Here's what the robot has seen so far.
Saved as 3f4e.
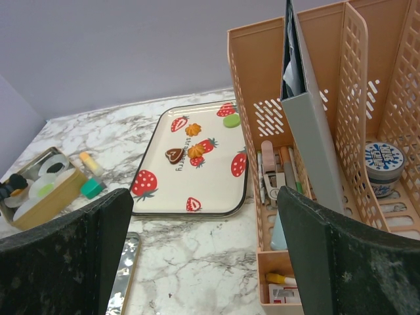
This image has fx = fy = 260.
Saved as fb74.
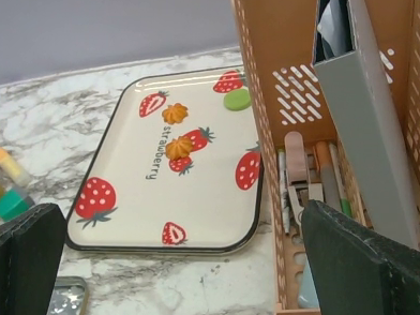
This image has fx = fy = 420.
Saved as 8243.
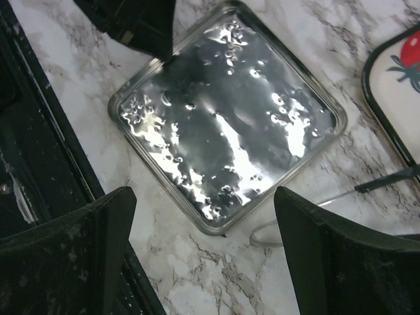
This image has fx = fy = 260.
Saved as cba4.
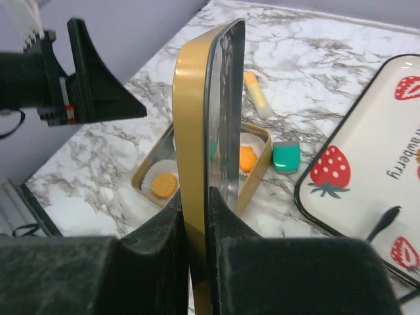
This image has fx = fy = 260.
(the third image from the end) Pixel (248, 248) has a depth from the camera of 19 inches.
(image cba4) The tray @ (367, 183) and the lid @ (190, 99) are 15 inches apart.
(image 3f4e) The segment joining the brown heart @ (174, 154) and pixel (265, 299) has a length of 15 inches.
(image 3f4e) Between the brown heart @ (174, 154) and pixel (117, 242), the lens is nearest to pixel (117, 242).
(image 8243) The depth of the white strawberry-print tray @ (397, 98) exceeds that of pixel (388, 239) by 7 inches.
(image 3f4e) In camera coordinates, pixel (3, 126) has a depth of 33 inches.
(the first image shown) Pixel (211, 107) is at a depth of 28 inches.
